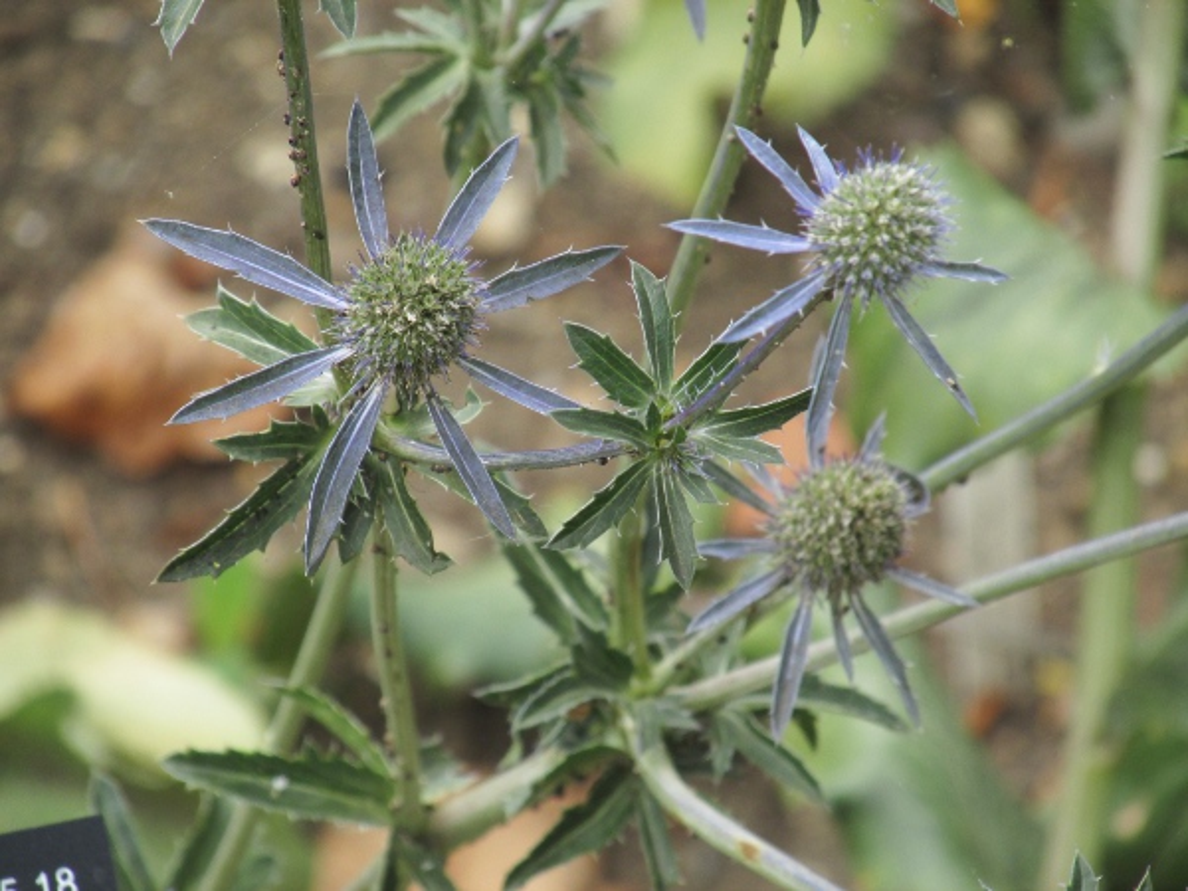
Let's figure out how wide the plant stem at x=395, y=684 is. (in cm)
0.3
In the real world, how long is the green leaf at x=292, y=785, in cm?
2.8
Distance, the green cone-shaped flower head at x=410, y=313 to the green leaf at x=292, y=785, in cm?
7.5
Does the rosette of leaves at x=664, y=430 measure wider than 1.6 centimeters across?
yep
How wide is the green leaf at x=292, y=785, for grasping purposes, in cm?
0.7
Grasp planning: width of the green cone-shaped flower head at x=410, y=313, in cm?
1.5
